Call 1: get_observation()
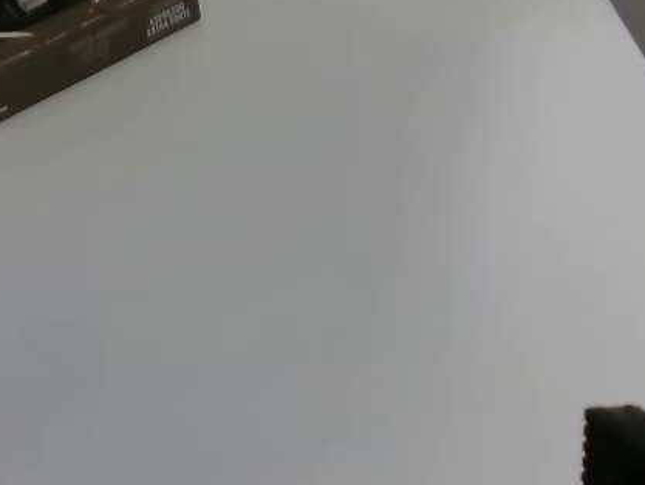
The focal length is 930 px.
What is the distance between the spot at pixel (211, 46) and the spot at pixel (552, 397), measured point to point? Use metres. 0.279
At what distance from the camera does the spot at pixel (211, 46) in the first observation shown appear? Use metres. 0.532
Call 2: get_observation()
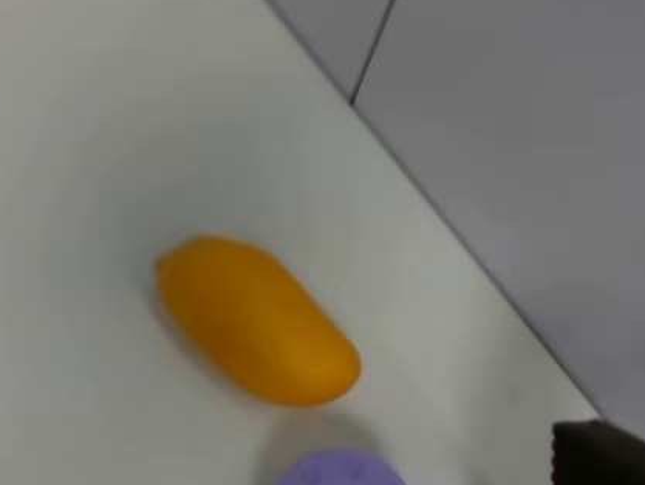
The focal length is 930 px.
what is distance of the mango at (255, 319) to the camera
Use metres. 0.436
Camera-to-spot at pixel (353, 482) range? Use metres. 0.424
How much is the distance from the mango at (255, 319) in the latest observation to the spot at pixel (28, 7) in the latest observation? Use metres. 0.254
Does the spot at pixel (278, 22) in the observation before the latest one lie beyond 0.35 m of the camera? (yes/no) yes
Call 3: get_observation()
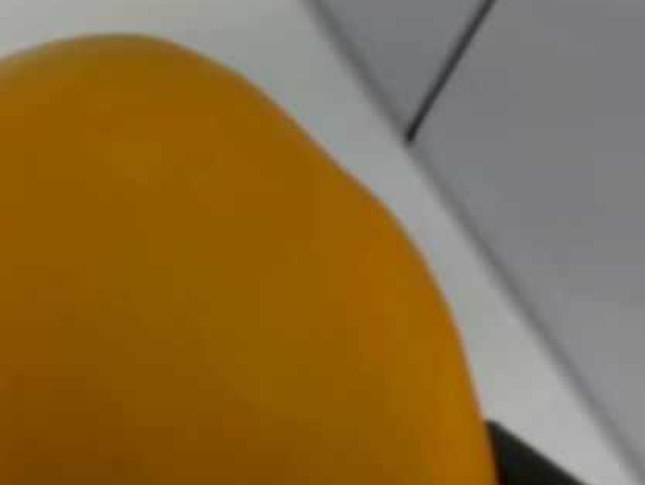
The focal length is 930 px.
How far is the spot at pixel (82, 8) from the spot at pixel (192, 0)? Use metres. 0.039
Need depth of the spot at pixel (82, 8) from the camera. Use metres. 0.316
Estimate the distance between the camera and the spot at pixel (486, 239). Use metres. 0.321
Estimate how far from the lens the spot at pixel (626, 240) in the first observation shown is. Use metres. 0.428
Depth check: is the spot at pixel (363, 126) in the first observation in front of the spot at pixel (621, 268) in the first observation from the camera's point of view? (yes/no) no
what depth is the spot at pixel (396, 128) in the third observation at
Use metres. 0.336
